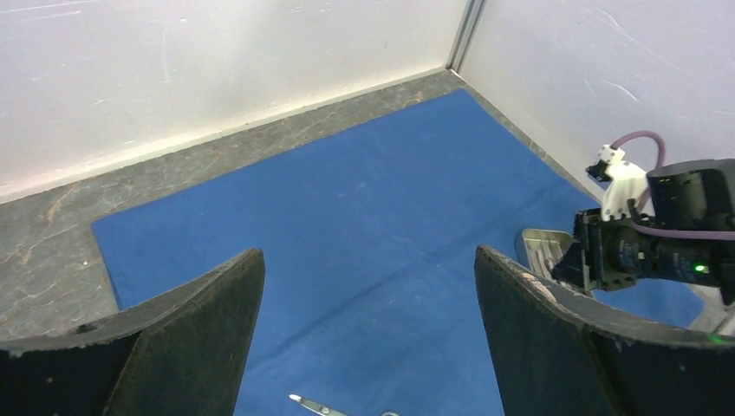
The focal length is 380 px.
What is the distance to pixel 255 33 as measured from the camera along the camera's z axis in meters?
0.591

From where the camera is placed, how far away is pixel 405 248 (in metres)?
0.572

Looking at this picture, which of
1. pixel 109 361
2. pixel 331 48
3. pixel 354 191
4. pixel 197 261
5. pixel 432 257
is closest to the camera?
pixel 109 361

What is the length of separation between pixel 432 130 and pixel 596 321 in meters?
0.692

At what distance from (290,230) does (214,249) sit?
0.110 metres

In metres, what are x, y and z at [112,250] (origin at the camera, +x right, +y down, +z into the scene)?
(-0.356, 0.057, 0.505)

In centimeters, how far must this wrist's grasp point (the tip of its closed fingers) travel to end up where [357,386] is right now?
35.8

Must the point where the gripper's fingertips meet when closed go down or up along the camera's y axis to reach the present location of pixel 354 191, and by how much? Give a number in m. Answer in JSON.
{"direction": "up", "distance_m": 0.048}

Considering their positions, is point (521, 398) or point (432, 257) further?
point (432, 257)

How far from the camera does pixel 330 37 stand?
674mm

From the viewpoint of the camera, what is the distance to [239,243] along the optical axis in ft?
1.766

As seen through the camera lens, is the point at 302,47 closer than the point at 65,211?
No

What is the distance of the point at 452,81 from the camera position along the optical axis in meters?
0.857

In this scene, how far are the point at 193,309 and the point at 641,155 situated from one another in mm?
771

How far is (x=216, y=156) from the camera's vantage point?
2.077ft

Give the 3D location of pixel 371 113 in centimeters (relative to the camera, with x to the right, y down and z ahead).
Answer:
(-0.4, -19.2, 75.2)

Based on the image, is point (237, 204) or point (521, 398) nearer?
point (521, 398)

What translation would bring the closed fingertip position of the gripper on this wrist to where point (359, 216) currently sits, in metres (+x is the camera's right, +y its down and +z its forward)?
(-0.021, -0.007, 0.447)

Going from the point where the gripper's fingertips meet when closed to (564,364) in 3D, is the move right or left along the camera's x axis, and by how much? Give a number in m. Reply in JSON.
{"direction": "right", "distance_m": 0.043}

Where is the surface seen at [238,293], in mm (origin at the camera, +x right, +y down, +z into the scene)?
(-43, 27, 118)

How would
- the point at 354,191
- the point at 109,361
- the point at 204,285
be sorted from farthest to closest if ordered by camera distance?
the point at 354,191 > the point at 204,285 > the point at 109,361

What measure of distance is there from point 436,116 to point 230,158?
406mm

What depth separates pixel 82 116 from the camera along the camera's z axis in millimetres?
535

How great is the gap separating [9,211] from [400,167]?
0.583 metres

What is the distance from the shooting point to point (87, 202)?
0.548 metres

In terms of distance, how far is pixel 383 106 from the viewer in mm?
770

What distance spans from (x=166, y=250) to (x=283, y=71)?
0.365 m
